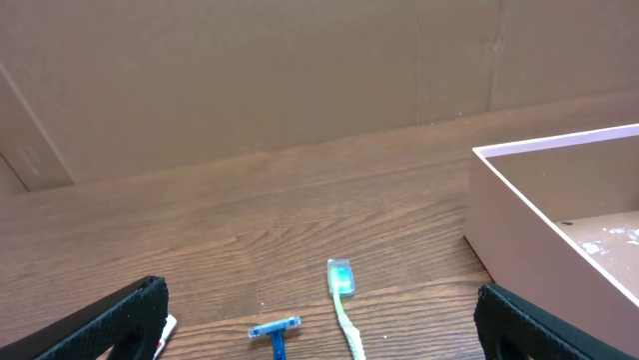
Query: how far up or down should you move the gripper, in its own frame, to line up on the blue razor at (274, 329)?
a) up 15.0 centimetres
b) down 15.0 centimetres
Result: b
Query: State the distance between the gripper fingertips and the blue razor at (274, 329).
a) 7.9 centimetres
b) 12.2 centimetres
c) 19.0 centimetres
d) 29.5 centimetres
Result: c
